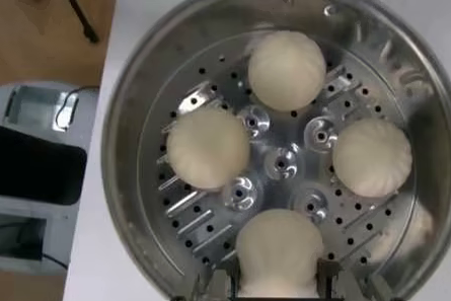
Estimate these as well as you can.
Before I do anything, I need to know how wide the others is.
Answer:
7.5 cm
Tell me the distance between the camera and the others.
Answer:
28.7 cm
